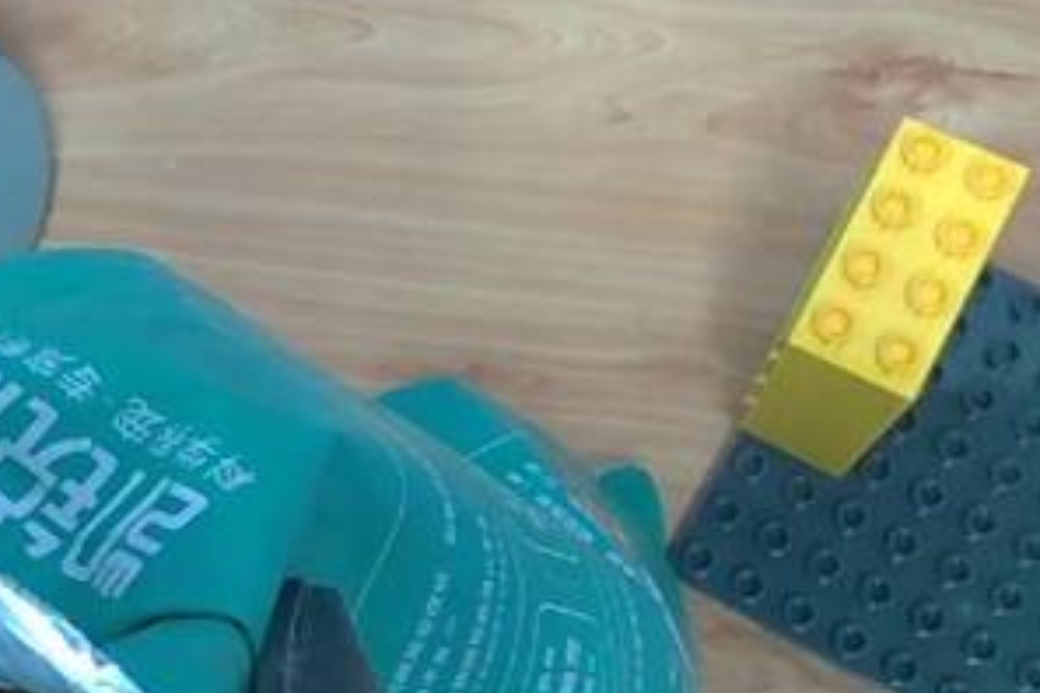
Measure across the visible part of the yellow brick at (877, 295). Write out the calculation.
Actual span ≈ 3.3 cm
Edge pixels: (820, 266), (947, 331)
Span in the image = √((947 − 820)² + (331 − 266)²) = 143 px
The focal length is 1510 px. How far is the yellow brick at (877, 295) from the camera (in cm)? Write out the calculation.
Depth = focal length × actual span ÷ span in the image = 1510 × 3.3 ÷ 143 = 34.8 cm
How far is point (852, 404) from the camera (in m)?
0.374
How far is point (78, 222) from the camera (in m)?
0.513
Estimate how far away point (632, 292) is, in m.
0.475
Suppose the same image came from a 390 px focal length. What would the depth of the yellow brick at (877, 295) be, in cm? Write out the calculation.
Depth = focal length × actual span ÷ span in the image = 390 × 3.3 ÷ 143 = 9.0 cm
